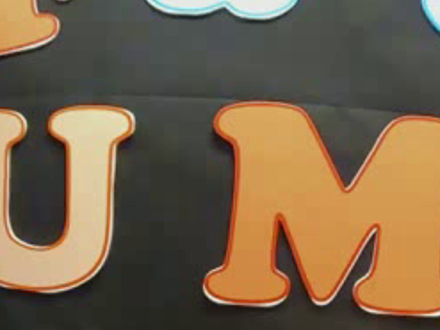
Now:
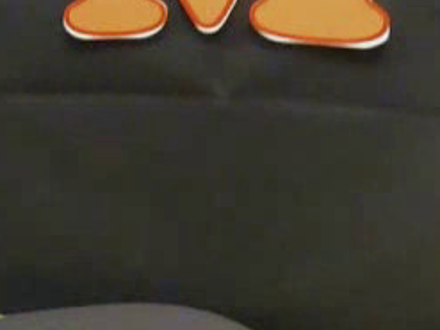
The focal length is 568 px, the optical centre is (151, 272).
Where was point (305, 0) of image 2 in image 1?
[396, 279]
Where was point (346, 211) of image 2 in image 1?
out of view
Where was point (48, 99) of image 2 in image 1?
out of view
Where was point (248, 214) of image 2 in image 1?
out of view
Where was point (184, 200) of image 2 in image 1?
out of view
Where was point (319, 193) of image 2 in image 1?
out of view
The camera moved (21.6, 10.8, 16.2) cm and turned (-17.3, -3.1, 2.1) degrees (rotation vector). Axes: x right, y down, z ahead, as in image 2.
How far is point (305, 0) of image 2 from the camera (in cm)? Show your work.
In image 1: (396, 279)
Lens distortion: too large to triangulate
Depth ≈ 53.9 cm
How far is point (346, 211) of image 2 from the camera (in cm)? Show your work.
In image 1: out of view, so can't triangulate
Depth ≈ 64.1 cm
